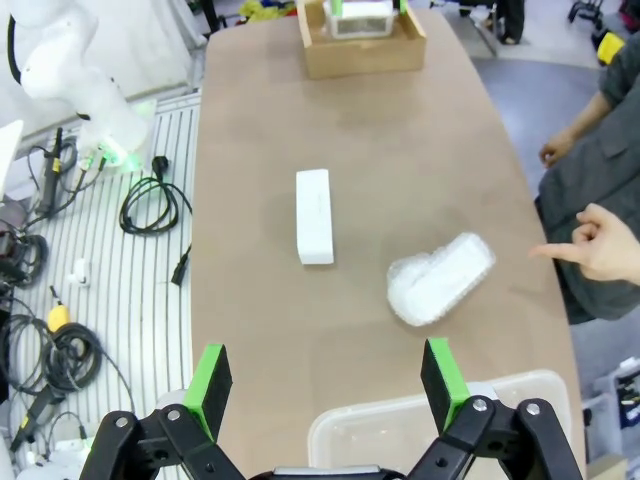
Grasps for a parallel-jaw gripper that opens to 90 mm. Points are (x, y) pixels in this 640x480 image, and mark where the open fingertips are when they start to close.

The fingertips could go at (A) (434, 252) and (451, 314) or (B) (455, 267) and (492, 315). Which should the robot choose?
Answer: A

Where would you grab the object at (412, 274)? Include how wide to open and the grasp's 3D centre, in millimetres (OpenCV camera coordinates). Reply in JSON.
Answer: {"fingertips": [[420, 254], [463, 303]], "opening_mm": 90, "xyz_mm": [165, 42, 479]}

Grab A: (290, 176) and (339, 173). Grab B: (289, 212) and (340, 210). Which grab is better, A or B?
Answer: B

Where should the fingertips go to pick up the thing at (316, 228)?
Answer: [[294, 219], [337, 216]]

